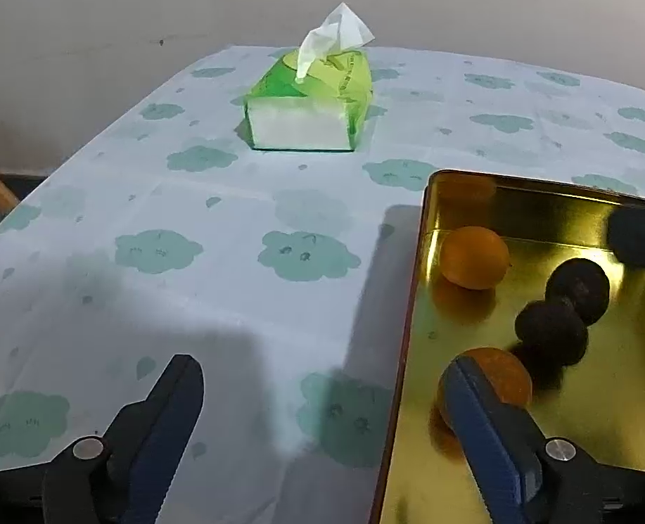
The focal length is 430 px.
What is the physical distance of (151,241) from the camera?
295 millimetres

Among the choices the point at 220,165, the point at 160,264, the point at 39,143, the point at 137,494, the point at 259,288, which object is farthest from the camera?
the point at 39,143

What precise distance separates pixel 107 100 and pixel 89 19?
25.0 centimetres

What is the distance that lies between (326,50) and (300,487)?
36.1 centimetres

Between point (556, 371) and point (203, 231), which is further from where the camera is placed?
point (203, 231)

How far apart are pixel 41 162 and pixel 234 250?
1478 mm

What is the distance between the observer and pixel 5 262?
28.7 cm

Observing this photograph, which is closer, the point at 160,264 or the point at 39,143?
the point at 160,264

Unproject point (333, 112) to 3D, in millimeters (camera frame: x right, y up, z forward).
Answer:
(9, 125, 346)

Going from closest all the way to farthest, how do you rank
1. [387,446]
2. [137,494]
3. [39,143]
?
[137,494] → [387,446] → [39,143]

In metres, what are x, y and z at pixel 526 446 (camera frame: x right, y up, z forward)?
(0.042, -0.038, 0.076)

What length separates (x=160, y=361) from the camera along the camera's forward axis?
0.722 feet

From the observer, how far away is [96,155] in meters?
0.41

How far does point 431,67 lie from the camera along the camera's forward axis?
53.0 cm

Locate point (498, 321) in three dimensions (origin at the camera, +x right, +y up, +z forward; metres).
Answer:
(0.097, -0.033, 0.224)

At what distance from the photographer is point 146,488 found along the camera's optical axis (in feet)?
0.24

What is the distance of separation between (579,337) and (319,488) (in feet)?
0.47

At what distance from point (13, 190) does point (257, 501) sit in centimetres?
189.5

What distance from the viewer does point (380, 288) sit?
25.1 cm

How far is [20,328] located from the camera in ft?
0.78

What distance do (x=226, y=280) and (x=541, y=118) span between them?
0.37 metres

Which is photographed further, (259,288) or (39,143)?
(39,143)

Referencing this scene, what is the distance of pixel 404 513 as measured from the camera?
0.15 m
